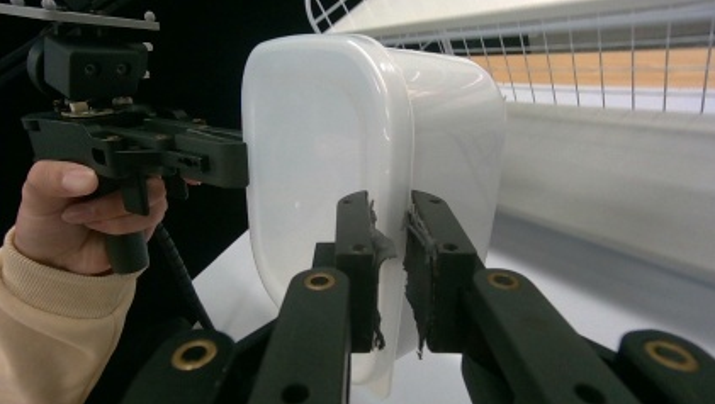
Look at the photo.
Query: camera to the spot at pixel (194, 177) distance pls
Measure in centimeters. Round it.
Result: Maybe 19 cm.
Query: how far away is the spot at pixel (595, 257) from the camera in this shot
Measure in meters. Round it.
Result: Maybe 0.30 m.
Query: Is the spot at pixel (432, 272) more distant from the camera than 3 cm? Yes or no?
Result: Yes.
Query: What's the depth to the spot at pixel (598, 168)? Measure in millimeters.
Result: 332 mm.
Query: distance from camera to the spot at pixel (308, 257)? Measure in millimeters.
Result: Depth: 172 mm.
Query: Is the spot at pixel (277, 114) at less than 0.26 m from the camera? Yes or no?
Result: Yes.
